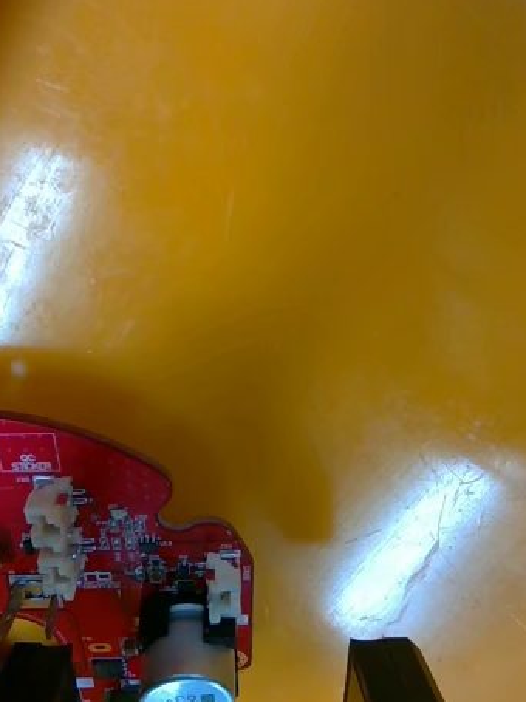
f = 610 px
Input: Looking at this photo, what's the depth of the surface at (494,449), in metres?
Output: approximately 0.116 metres
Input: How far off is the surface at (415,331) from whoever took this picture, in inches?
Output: approximately 4.2 inches
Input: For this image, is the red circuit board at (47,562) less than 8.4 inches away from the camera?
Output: yep
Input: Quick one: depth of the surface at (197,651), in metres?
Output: approximately 0.098 metres
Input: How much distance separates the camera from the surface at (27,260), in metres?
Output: approximately 0.096 metres
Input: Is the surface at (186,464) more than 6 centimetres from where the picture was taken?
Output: yep
